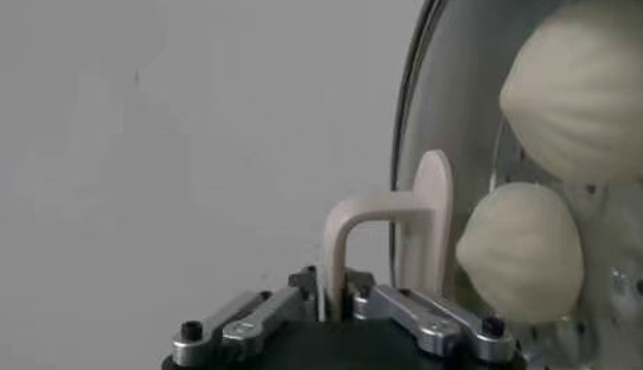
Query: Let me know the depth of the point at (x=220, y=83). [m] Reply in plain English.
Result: About 0.486 m.
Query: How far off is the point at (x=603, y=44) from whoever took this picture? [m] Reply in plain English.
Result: Estimated at 0.157 m.
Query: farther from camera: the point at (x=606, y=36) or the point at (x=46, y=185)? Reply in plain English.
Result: The point at (x=46, y=185) is further.
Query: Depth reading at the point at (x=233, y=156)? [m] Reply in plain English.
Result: Its depth is about 0.497 m.
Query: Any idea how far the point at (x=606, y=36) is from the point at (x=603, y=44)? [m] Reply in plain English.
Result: They're about 0.003 m apart.
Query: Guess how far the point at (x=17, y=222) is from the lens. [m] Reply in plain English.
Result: The depth is 0.494 m.
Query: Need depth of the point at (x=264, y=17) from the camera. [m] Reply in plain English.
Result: Approximately 0.480 m.
